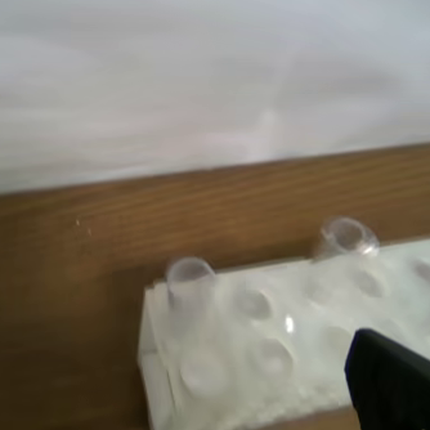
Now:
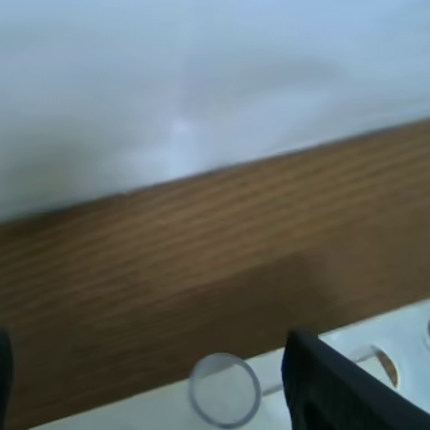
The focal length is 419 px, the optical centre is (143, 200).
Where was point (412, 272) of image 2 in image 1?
out of view
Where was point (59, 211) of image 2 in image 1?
[157, 177]
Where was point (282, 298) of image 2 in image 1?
hidden
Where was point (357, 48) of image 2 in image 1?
[412, 69]
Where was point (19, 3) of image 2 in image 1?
[188, 3]
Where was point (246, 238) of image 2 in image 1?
[309, 213]
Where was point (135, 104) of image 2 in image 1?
[240, 93]
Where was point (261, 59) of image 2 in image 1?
[340, 69]
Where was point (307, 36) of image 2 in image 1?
[376, 55]
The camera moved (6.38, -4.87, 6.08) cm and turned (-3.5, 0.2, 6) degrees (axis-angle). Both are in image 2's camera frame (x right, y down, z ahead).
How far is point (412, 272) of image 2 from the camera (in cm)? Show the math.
Match in image 1: out of view, so can't triangulate
Depth: about 25.7 cm
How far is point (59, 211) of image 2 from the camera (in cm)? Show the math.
Match in image 1: (157, 177)
Lens distortion: small
Corrected for the turn = (157, 177) rotated by (3.5, -0.2, -6) degrees = (152, 150)
Shift in x = 152 - 59 = 93 px
Pixels from centre = 152 - 143 = 9 px
Depth = (focal length * move right - pixels from centre * move ahead) / shift = (419 * 6.38 - 9 * 6.08) / 93 = (2673.22 - 54.72) / 93 = 2618.5 / 93 = 28.2 cm
